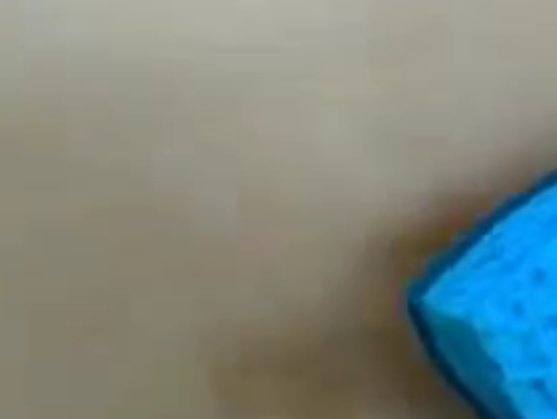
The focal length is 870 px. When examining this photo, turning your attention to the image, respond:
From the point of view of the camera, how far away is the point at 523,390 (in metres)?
0.091

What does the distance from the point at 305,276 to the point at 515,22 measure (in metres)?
0.043

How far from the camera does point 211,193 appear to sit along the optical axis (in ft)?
0.345

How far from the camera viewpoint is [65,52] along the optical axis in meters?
0.102

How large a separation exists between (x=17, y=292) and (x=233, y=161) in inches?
1.09

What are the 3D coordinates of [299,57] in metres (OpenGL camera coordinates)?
(0.003, 0.018, -0.106)

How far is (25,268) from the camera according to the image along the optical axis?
102mm

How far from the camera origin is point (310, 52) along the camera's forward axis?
106 millimetres

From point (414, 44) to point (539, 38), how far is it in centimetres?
1.8

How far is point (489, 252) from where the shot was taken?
0.096 m

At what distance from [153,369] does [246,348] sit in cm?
1.1

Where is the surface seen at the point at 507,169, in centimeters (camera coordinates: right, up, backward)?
(3.0, 0.5, -11.2)

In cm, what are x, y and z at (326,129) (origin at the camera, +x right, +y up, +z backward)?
(0.6, 1.0, -10.7)

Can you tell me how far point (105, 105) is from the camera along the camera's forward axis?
0.103 m

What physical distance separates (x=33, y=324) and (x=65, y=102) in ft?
0.081

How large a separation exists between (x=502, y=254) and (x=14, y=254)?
0.053m

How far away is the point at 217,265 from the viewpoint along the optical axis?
10.5 cm

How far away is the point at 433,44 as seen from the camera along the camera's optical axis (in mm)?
109
